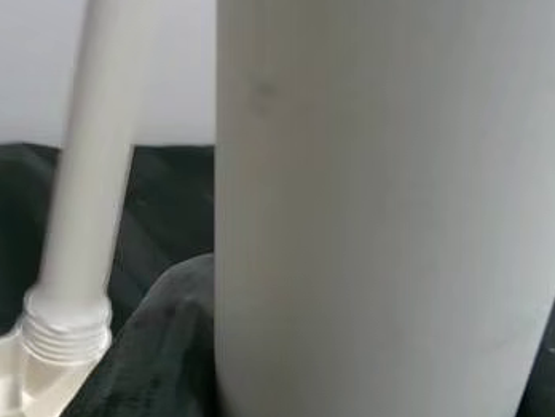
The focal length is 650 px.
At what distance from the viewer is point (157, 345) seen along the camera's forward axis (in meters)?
0.065

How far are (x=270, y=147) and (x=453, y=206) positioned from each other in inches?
0.62

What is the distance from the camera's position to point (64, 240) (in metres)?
0.299

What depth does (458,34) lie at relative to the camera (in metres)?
0.051

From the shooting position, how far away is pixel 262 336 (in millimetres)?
58

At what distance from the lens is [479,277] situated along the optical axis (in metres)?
0.053

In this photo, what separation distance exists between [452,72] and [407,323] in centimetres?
2.1

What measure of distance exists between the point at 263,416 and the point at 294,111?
2.9cm

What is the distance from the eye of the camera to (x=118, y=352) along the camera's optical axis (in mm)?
66

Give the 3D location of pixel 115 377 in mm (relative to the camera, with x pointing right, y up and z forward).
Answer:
(-16, -16, 62)

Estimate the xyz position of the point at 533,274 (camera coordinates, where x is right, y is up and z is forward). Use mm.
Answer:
(22, -6, 55)

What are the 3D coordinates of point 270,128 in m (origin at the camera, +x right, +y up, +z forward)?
(-0.001, 0.007, 0.054)

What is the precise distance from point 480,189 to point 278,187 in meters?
0.016

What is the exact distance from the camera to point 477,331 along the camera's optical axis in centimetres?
5.5

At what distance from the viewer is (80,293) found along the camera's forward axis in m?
0.314

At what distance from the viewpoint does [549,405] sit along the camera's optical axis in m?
0.059
